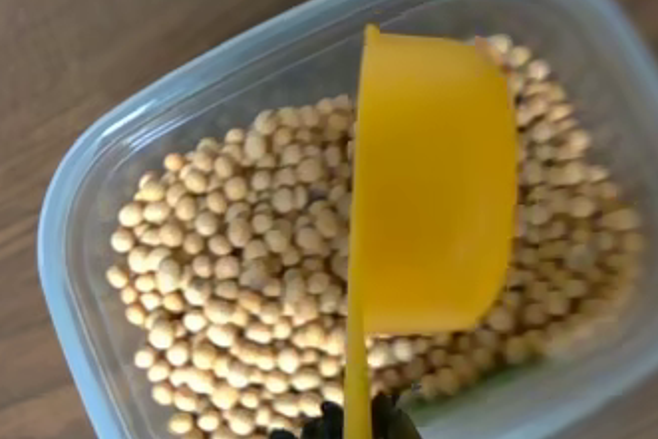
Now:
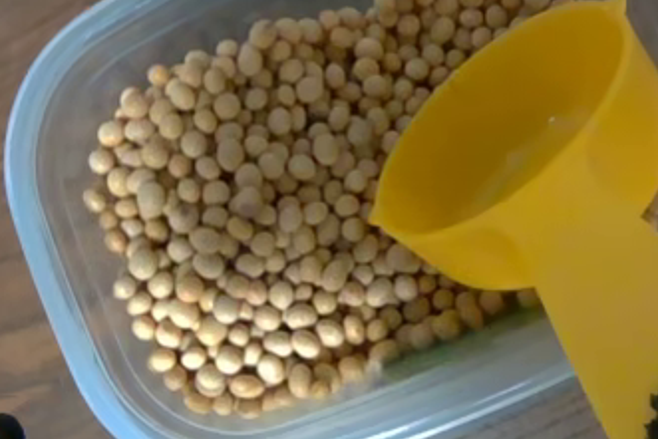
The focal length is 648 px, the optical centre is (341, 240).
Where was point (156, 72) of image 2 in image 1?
[171, 160]
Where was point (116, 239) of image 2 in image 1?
[136, 312]
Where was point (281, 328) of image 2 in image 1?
[289, 390]
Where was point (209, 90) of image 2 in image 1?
[219, 174]
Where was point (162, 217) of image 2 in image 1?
[178, 291]
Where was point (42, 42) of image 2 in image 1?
[64, 127]
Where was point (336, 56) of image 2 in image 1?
[333, 139]
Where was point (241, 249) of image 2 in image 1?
[251, 318]
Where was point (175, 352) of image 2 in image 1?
[192, 415]
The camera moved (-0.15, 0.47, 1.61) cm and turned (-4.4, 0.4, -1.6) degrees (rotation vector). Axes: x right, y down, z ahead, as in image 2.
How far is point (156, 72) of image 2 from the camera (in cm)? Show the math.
Match in image 1: (171, 160)
Lens distortion: small
Corrected for the turn = (171, 160) rotated by (4.4, -0.4, 1.6) degrees = (167, 104)
Parallax in y = 104 - 72 = 32 px
Pixels from centre = 104 - 240 = -136 px
Depth = (focal length × move down - pixels from centre × move ahead) / parallax = (648 × 0.47 - (-136) × 1.61) / 32 = (304.56 - (-218.96)) / 32 = 523.52 / 32 = 16.4 cm
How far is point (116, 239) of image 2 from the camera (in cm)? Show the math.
Match in image 1: (136, 312)
Lens distortion: small
Corrected for the turn = (136, 312) rotated by (4.4, -0.4, 1.6) degrees = (131, 256)
Parallax in y = 256 - 239 = 17 px
Pixels from centre = 256 - 240 = 16 px
Depth = (focal length × move down - pixels from centre × move ahead) / parallax = (648 × 0.47 - 16 × 1.61) / 17 = (304.56 - 25.76) / 17 = 278.8 / 17 = 16.4 cm
